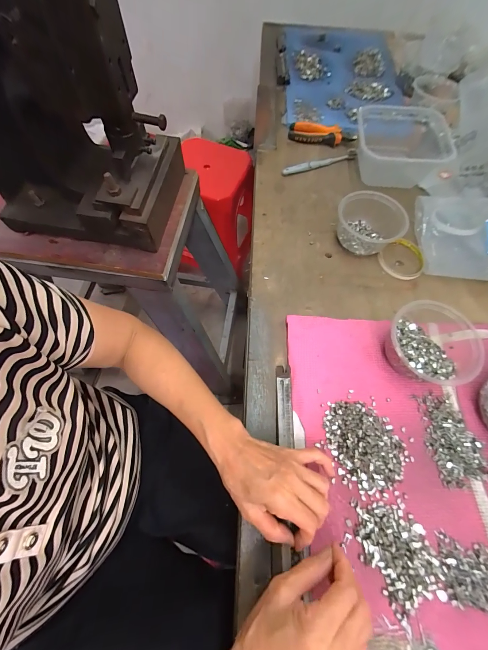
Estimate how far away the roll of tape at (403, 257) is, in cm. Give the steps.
Opposite edges: (377, 259), (423, 259)
Actual span across the line of sight ≈ 8.3 cm
Span in the image = 423 − 377 = 46 px
Focal length ≈ 270 px
Distance from the camera = focal length × actual span / span in the image = 270 × 8.3 / 46 = 48.7 cm
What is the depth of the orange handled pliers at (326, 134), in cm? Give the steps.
Opposite edges: (288, 130), (356, 139)
Actual span across the line of sight ≈ 15.6 cm
Span in the image = √((356 − 288)² + (139 − 130)²) = 69 px
Distance from the camera = focal length × actual span / span in the image = 270 × 15.6 / 69 = 61.0 cm
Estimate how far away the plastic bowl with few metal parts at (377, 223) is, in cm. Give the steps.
Opposite edges: (337, 223), (409, 223)
Actual span across the line of sight ≈ 12.9 cm
Span in the image = 409 − 337 = 72 px
Distance from the camera = focal length × actual span / span in the image = 270 × 12.9 / 72 = 48.4 cm
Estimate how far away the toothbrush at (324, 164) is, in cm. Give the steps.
Opposite edges: (281, 174), (357, 152)
Actual span across the line of sight ≈ 17.0 cm
Span in the image = √((357 − 281)² + (174 − 152)²) = 79 px
Distance from the camera = focal length × actual span / span in the image = 270 × 17.0 / 79 = 58.1 cm
